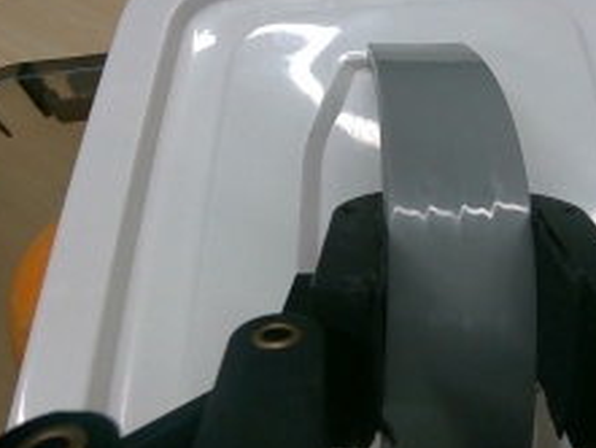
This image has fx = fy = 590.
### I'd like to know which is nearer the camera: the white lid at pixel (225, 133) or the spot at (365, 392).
the spot at (365, 392)

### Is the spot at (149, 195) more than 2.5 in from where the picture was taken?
yes

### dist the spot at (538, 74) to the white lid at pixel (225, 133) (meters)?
0.087 m

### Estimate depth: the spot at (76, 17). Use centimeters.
47.5 cm

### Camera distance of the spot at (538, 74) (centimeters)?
14.9 cm

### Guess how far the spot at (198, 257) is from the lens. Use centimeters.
13.9 cm

